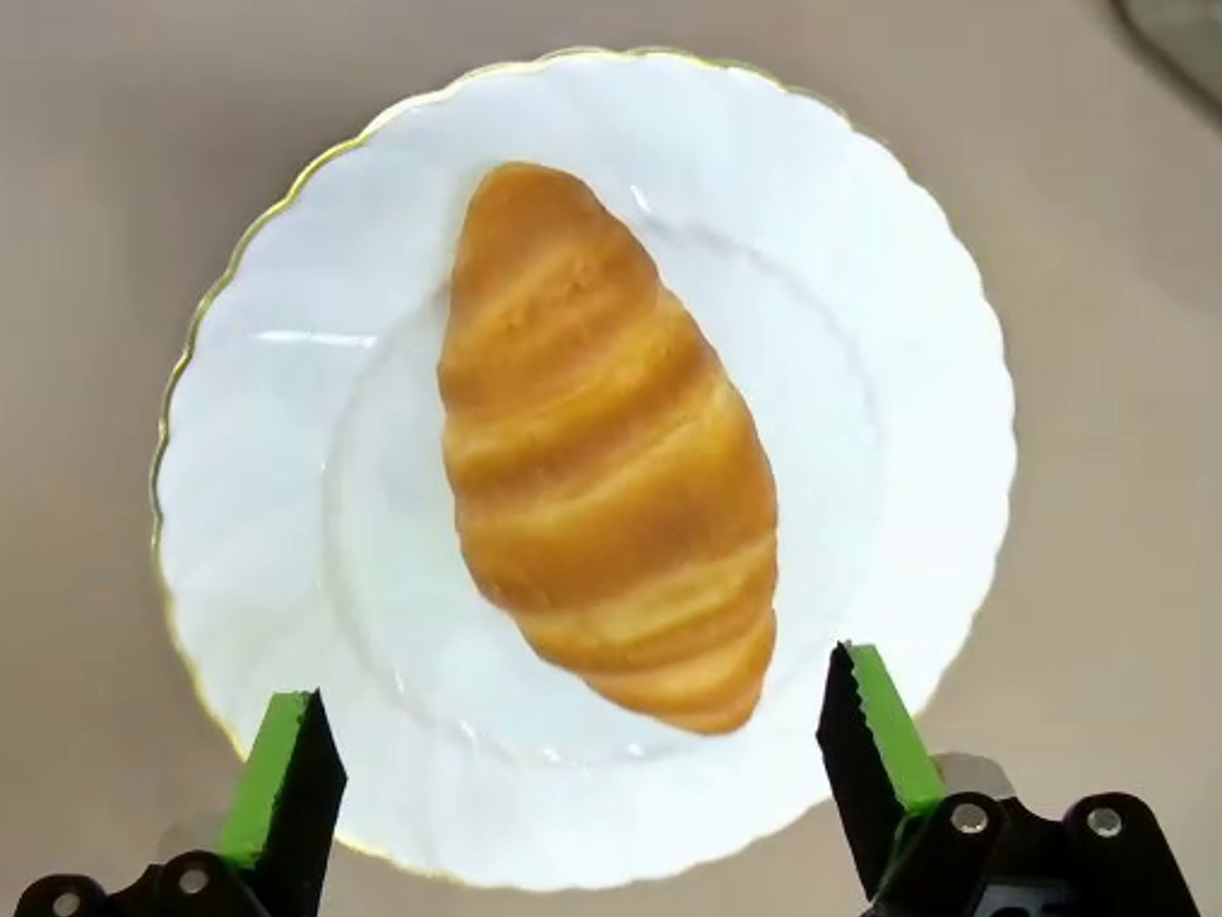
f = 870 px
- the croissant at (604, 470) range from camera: 16.8 cm
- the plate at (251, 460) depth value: 19.0 cm
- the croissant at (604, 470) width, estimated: 6.6 cm
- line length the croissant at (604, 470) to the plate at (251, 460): 7.9 cm
